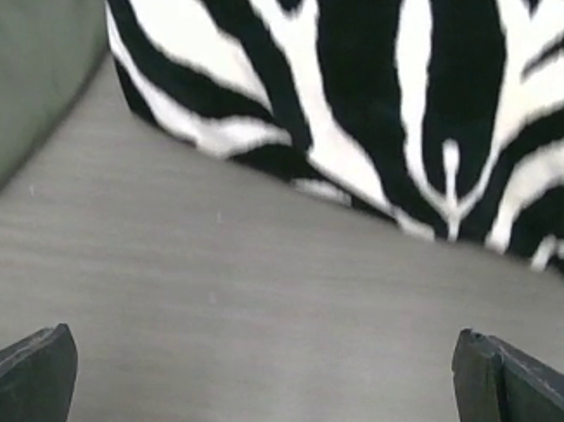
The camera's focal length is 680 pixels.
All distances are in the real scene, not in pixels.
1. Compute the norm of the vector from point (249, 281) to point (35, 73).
I'd say 25 centimeters.
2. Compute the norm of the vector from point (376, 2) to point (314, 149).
I'd say 11 centimeters.
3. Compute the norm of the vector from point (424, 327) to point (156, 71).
I'd say 26 centimeters.
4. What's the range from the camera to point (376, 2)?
The camera is 36 centimeters from point (376, 2).
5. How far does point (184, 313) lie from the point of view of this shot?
Close to 49 centimeters.
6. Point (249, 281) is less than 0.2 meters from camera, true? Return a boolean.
false
